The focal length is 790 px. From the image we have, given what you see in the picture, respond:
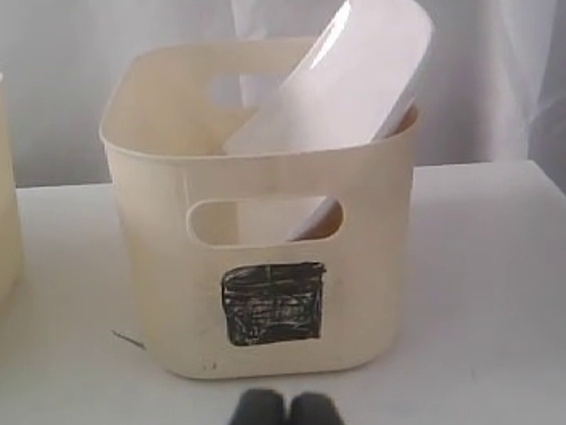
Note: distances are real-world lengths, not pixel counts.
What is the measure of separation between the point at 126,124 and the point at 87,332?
0.147 metres

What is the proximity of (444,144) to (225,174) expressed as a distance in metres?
0.491

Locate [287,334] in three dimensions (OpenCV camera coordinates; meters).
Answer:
(0.002, 0.068, 0.440)

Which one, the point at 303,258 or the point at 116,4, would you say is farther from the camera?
the point at 116,4

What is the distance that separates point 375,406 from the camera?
42.7 centimetres

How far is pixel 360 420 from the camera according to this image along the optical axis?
417mm

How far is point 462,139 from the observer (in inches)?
32.54

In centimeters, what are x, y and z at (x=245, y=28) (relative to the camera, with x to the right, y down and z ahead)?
(-3.6, -17.4, 75.8)

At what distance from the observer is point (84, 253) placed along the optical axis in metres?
0.632

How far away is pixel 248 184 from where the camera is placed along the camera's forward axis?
0.379 meters

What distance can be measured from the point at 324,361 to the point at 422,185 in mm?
276

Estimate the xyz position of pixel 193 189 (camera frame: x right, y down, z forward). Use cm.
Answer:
(-4.3, -1.1, 38.3)

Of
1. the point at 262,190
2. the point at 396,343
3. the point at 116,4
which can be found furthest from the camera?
the point at 116,4

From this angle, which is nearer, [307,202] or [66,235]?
[307,202]

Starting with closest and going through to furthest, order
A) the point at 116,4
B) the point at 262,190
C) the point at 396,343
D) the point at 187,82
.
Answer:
1. the point at 262,190
2. the point at 396,343
3. the point at 187,82
4. the point at 116,4

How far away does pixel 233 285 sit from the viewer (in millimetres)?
421

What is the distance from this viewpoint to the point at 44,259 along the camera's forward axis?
0.627 metres

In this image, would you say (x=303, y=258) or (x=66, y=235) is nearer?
(x=303, y=258)

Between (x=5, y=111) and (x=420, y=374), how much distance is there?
1.023 feet

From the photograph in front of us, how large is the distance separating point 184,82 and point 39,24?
0.223m

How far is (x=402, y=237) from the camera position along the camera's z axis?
0.420 m

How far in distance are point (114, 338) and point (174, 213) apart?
0.155 m

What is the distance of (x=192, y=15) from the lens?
2.459ft
